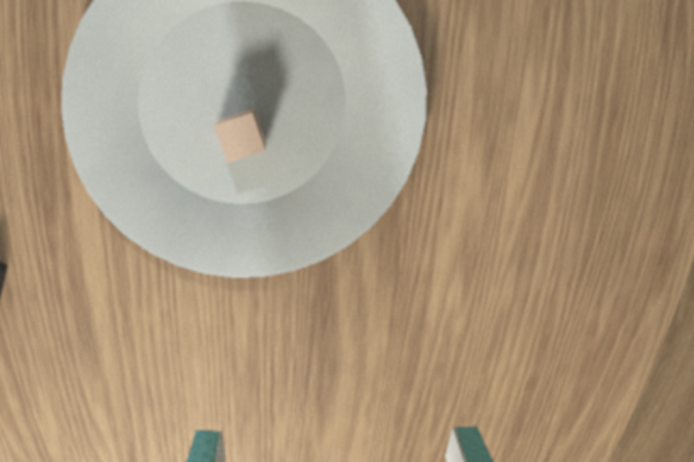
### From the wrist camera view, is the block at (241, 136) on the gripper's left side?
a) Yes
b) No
a

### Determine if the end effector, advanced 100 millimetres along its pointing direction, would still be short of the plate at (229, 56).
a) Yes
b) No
a

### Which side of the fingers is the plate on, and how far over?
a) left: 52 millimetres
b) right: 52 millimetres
a

